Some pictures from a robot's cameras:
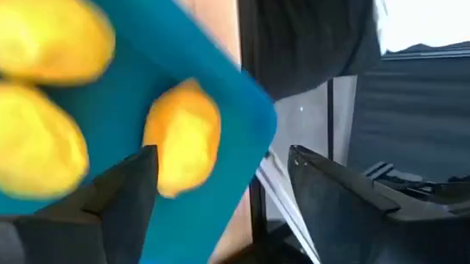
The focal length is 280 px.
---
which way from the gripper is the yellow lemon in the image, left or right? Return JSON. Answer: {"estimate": "left"}
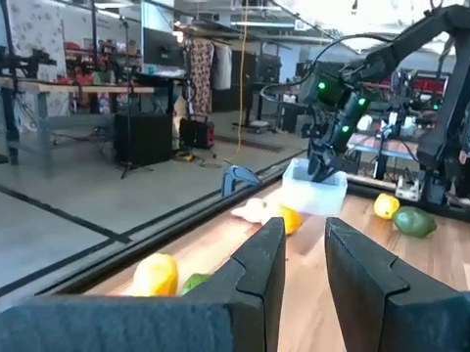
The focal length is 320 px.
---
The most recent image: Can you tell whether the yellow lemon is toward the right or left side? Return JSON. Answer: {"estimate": "left"}
